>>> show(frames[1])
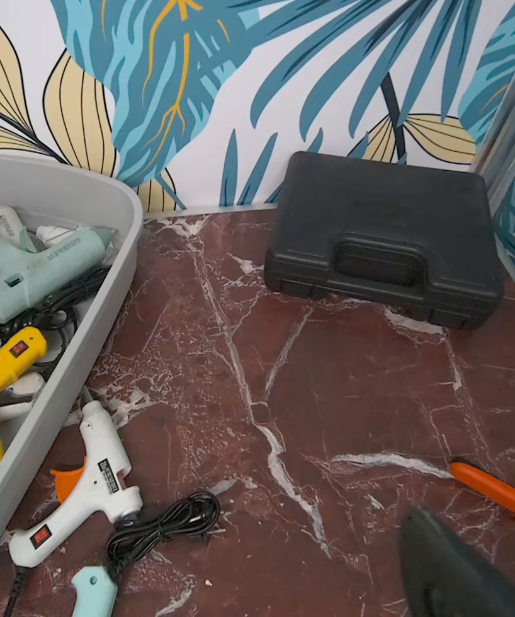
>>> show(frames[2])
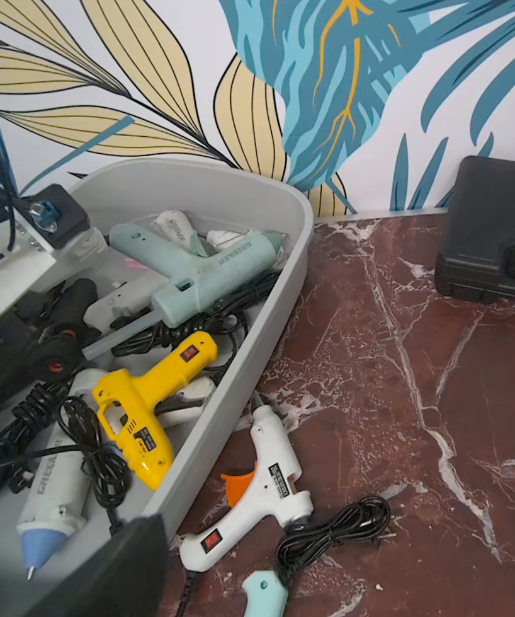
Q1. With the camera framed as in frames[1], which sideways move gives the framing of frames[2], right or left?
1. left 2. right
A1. 1. left

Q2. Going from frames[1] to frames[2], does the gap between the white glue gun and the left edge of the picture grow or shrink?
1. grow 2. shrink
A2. 1. grow

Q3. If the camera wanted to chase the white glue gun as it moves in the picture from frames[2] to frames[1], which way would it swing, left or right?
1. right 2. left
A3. 2. left

